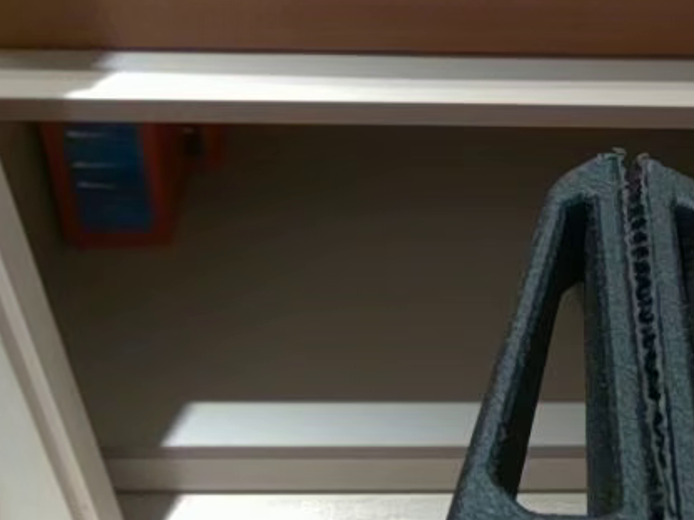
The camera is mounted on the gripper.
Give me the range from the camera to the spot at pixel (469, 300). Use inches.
41.7 in
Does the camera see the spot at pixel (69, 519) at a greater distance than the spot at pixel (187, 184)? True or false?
false
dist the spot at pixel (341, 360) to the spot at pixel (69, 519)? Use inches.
11.0 in
